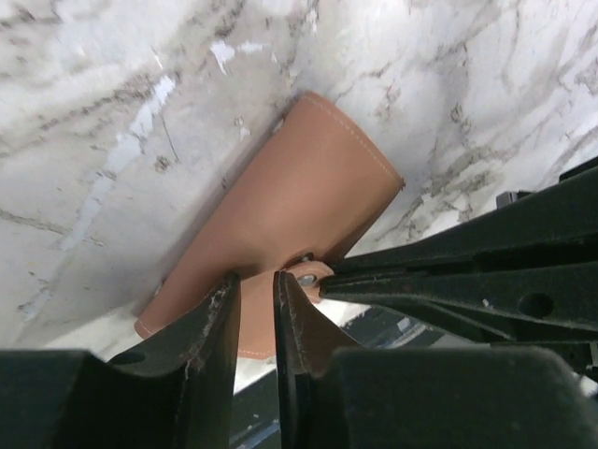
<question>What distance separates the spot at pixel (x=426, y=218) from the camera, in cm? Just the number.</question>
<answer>26.0</answer>
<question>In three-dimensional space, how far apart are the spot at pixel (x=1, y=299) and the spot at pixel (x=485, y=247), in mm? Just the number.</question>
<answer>152</answer>
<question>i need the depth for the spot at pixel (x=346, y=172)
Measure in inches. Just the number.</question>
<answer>5.8</answer>
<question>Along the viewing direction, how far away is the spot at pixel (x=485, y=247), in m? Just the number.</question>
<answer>0.139</answer>
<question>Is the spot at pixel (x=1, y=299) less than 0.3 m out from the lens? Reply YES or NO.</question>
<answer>YES.</answer>
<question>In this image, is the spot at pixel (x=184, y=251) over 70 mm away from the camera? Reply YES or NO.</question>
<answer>YES.</answer>
